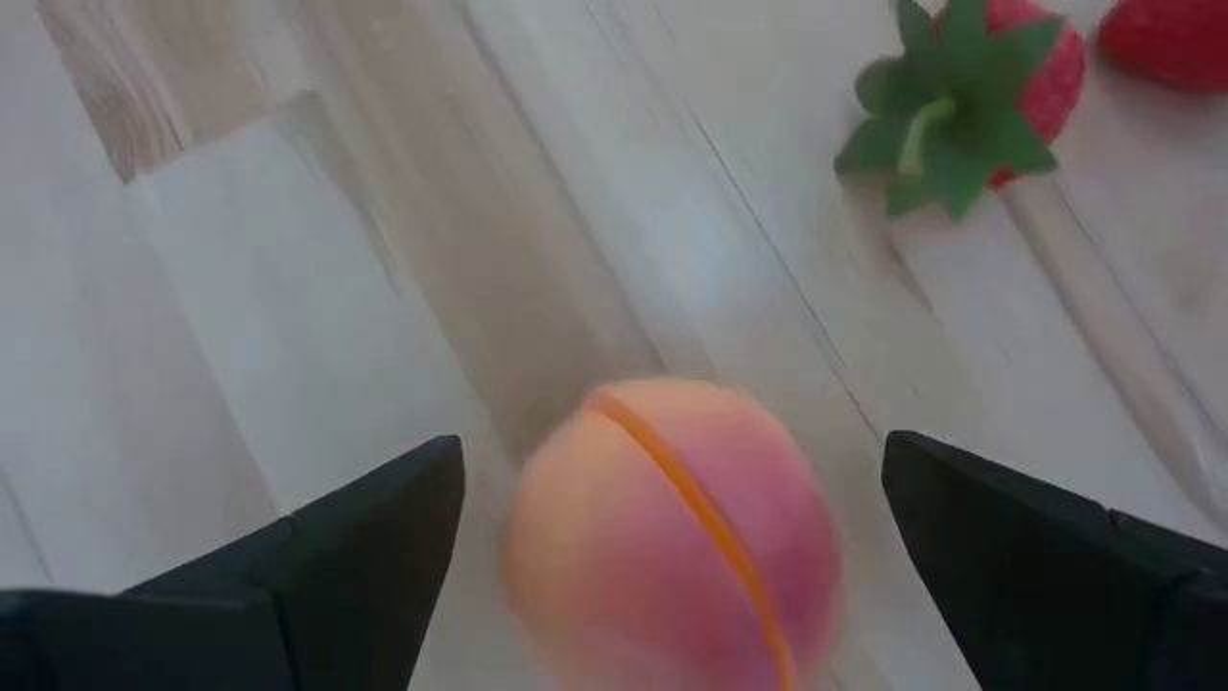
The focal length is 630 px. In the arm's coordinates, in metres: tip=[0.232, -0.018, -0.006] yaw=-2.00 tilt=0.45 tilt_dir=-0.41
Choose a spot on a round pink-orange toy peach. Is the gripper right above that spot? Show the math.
Round pink-orange toy peach: at (672, 538)
Spot straight below the gripper: (676, 456)
Offset right in the picture ≈ -0.002 m
Offset up in the picture ≈ -0.011 m
Picture right, in the arm's axes = (cos(yaw), sin(yaw)) = (cos(-2.00), sin(-2.00)) = (-0.416, -0.909)
Picture up, in the arm's axes = (-sin(yaw), cos(yaw)) = (0.909, -0.416)
Move = offset right × picture right + offset up × picture up = -0.002 × (-0.416, -0.909) + (-0.011) × (0.909, -0.416) = (-0.009, 0.006) m
New position = tip + move = (0.232, -0.018) + (-0.009, 0.006) = (0.223, -0.012) m
Distance to move = √((-0.009)² + 0.006²) = 0.011 m
Lined up (within 0.02 m)? 0.011 < 0.02, so yes
